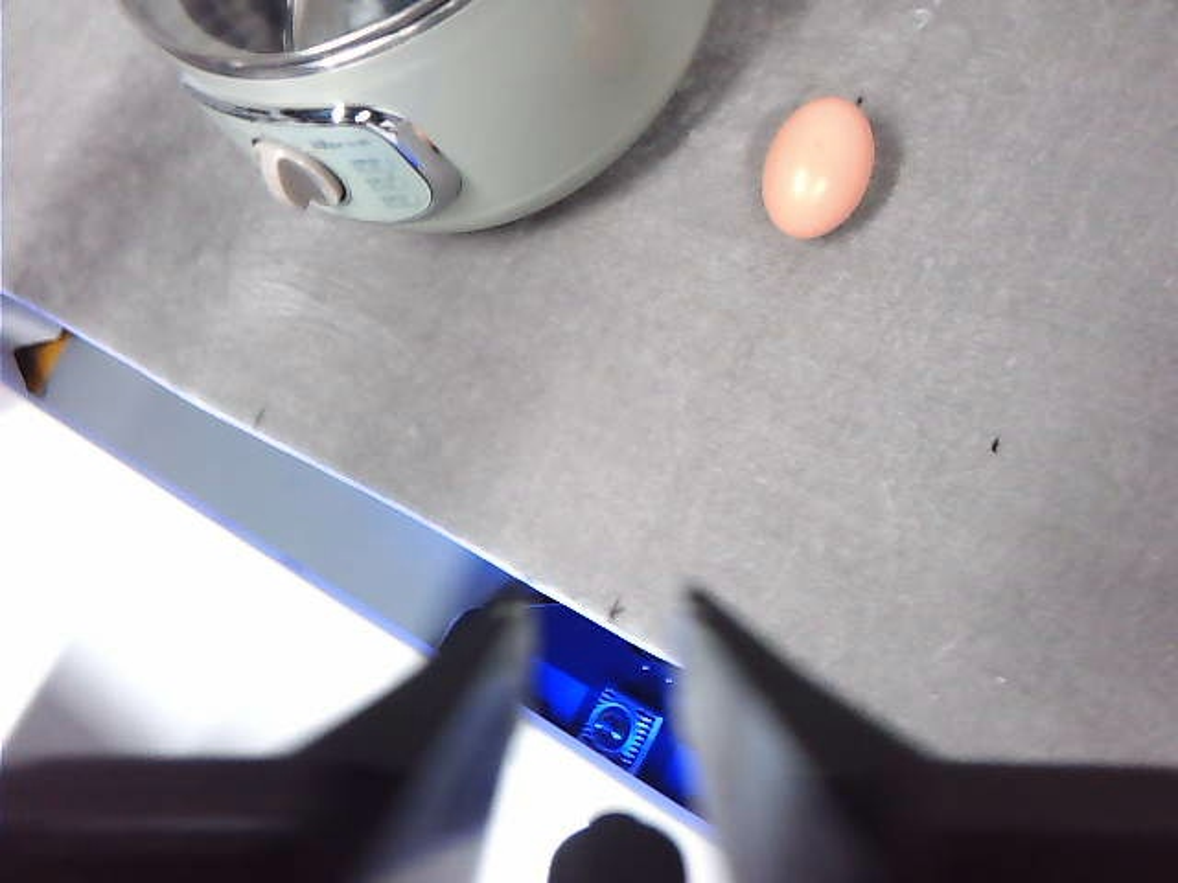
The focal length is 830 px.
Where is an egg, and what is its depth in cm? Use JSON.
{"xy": [819, 157], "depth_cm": 33.1}
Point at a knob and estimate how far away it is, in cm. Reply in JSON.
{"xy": [297, 179], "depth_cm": 34.2}
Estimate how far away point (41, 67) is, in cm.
57.4
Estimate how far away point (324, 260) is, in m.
0.448
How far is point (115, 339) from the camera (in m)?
0.483
